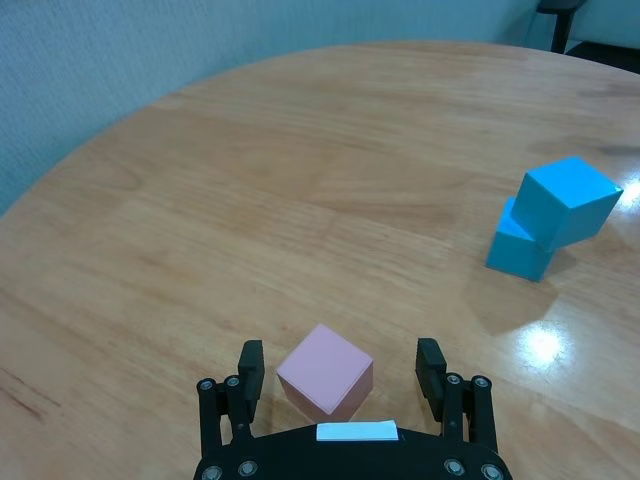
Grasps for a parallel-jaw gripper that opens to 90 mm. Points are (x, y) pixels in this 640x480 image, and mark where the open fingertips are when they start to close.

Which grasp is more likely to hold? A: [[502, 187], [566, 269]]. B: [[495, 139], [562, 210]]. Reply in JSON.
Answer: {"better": "A", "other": "finger_hits_object"}

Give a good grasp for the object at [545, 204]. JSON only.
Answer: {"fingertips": [[480, 206], [621, 249]]}

